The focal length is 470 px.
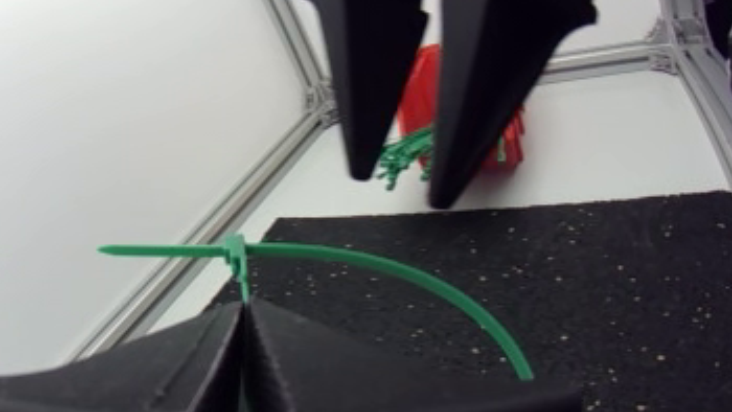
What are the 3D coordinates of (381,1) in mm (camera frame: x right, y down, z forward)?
(9, -78, 171)

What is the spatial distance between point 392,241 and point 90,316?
0.391 metres

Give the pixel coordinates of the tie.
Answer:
(398, 268)

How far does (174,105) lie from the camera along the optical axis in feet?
2.172

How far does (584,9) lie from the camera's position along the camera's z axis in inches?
4.92

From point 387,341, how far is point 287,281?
16.7 centimetres

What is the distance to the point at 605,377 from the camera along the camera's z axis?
303 mm

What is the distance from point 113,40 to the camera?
56.2 cm

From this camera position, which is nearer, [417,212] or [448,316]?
[448,316]

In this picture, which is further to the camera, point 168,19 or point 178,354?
point 168,19

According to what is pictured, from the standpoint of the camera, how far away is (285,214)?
697 mm

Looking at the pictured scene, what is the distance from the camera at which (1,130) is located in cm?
42.0

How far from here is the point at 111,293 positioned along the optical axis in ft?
1.817

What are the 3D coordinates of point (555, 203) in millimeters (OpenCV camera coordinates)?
(214, 0, 503)

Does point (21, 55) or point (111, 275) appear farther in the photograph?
point (111, 275)

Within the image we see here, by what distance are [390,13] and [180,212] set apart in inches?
22.66

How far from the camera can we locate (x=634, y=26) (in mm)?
666

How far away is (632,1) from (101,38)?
0.825 metres
